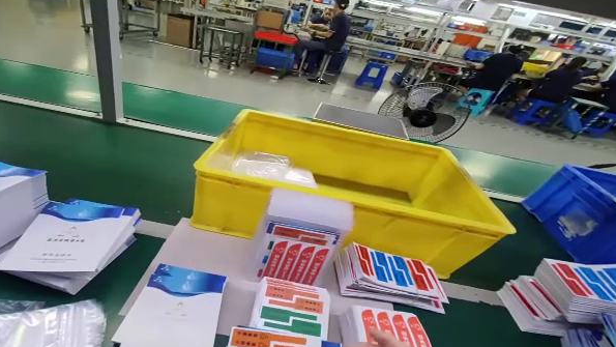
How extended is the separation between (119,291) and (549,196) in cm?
100.5

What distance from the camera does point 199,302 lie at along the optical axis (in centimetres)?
38.4

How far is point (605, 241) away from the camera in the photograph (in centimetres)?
75.5

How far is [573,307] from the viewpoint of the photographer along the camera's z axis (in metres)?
0.52

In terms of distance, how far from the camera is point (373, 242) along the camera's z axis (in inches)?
21.35

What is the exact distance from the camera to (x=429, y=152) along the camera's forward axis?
0.78 meters

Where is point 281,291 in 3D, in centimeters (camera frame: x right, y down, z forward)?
(-3.6, 19.5, 39.7)

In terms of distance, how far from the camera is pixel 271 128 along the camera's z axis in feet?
2.45

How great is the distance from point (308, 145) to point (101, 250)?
0.54 meters

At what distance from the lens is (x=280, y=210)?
0.43 meters

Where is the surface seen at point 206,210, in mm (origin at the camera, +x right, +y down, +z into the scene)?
(-167, 79, 509)

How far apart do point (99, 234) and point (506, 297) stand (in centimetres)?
64.1

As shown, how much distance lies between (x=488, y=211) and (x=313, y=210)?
0.964 feet

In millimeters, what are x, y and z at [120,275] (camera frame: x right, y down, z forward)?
(-272, 197, 430)

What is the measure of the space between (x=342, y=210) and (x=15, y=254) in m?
0.40

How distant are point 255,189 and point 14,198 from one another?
0.30 meters

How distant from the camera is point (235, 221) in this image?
52.1cm

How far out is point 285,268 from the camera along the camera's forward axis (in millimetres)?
448
